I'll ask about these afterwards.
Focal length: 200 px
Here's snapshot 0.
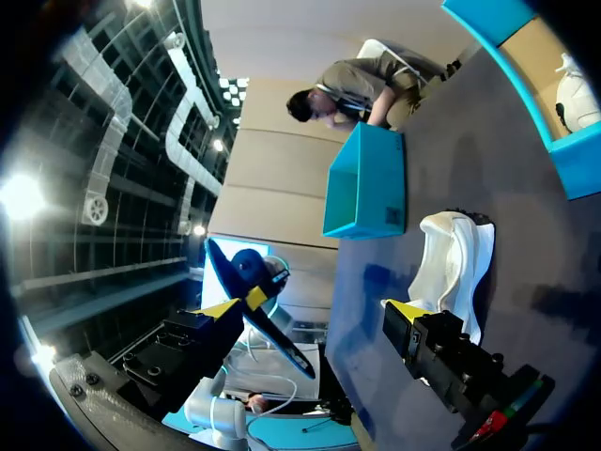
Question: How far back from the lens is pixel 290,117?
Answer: 90.6 inches.

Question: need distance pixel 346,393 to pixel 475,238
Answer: 29.9 inches.

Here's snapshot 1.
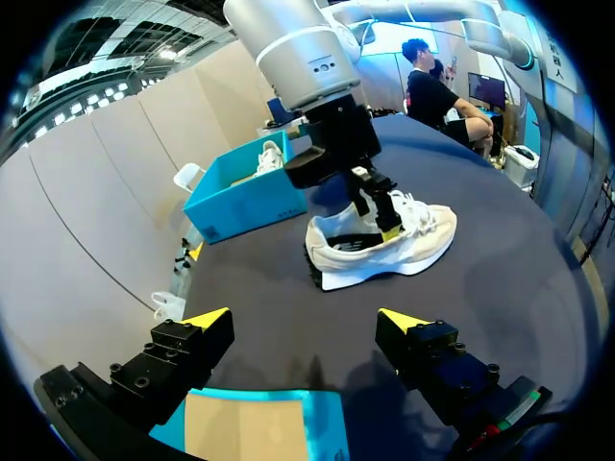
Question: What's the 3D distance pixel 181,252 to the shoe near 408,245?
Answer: 87.0 inches.

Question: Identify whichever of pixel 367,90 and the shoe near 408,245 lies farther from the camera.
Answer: Pixel 367,90.

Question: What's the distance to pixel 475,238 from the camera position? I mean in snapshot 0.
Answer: 8.2 inches.

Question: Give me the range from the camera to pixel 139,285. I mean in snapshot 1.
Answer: 45.9 inches.

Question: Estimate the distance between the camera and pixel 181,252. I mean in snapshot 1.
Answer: 75.0 inches.

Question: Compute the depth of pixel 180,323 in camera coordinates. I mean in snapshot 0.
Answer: 2.4 inches.

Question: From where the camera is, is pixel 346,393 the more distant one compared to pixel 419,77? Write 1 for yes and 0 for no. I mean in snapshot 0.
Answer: 0

